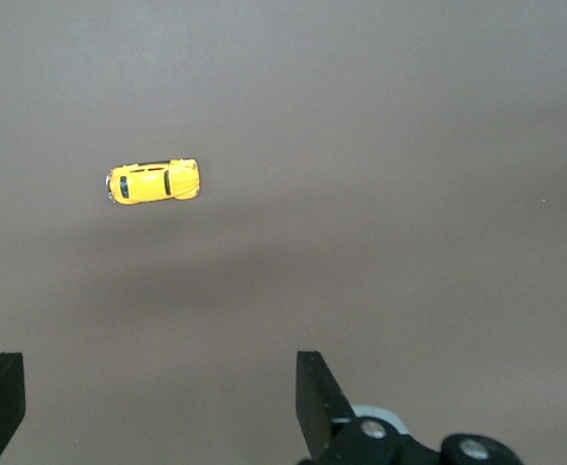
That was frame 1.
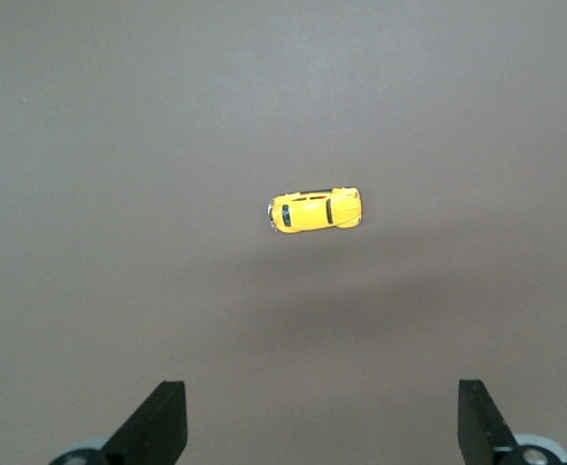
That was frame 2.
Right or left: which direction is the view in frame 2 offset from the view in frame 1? left
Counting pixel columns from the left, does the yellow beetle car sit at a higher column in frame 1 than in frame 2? no
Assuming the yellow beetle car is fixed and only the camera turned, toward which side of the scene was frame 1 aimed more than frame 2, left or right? right
